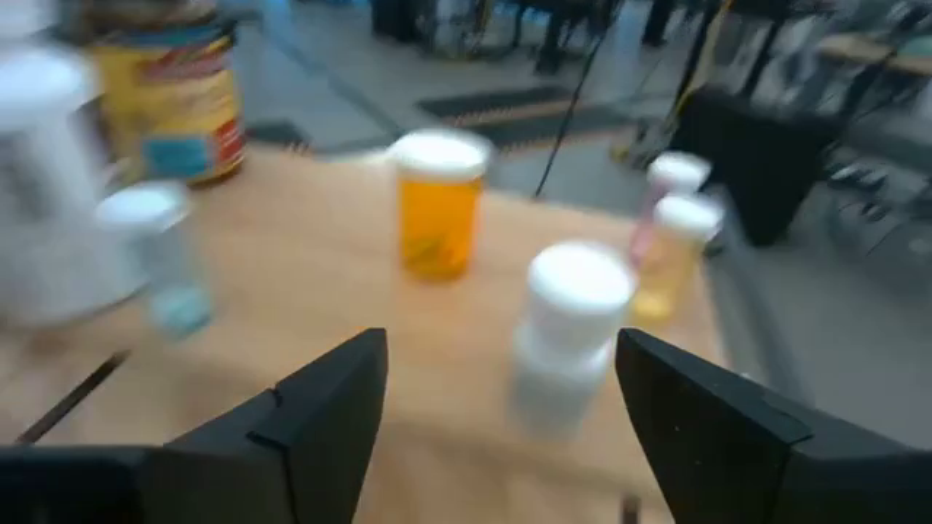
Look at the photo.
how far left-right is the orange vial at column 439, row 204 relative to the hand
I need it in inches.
Maybe 0.9 inches left.
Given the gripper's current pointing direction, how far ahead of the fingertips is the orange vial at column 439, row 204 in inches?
About 4.7 inches along the axis.
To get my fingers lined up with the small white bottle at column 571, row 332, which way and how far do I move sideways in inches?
Roughly 1.0 inches right for the small white bottle at column 571, row 332.
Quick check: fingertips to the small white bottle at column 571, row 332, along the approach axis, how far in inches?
1.6 inches ahead.
